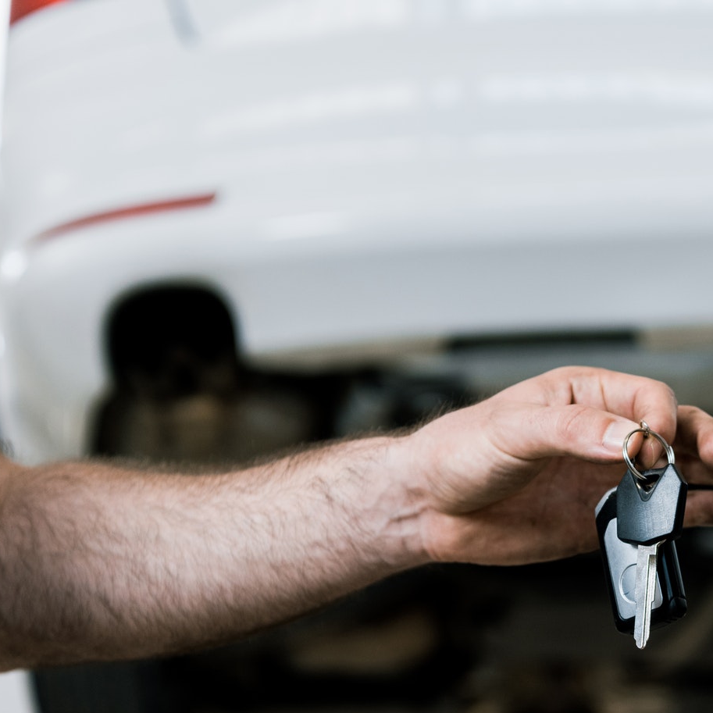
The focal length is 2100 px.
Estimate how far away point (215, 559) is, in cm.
109.3
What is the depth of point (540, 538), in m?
1.05
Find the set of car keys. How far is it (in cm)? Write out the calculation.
Pixel: (644, 542)
Endpoints: (643, 647), (644, 423)
Apparent size = √((644 - 643)² + (647 - 423)²) = 224 px
Real size ≈ 9.6 cm
Depth = focal length × real size / apparent size = 2100 × 9.6 / 224 = 90.0 cm
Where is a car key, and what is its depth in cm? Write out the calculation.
Pixel: (649, 522)
Endpoints: (643, 647), (649, 425)
Apparent size = √((649 - 643)² + (647 - 425)²) = 222 px
Real size ≈ 9.5 cm
Depth = focal length × real size / apparent size = 2100 × 9.5 / 222 = 89.9 cm
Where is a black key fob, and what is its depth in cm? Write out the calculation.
Pixel: (625, 573)
Endpoints: (596, 504), (666, 623)
Apparent size = √((666 - 596)² + (623 - 504)²) = 138 px
Real size ≈ 6.0 cm
Depth = focal length × real size / apparent size = 2100 × 6.0 / 138 = 91.3 cm
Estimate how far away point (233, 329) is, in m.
1.35
